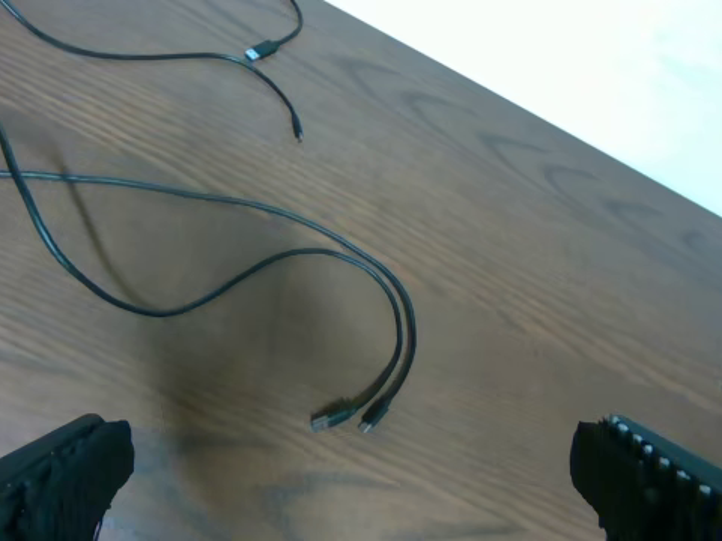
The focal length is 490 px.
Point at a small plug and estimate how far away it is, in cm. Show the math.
Location: (340, 411)
Edges: (309, 426), (351, 405)
Size in the image = sqrt((351 - 309)^2 + (426 - 405)^2) = 47 px
True size: about 3.7 cm
Depth = focal length * true size / size in the image = 490 * 3.7 / 47 = 38.6 cm
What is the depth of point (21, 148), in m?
0.384
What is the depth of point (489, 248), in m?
0.528
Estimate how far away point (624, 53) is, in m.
0.588
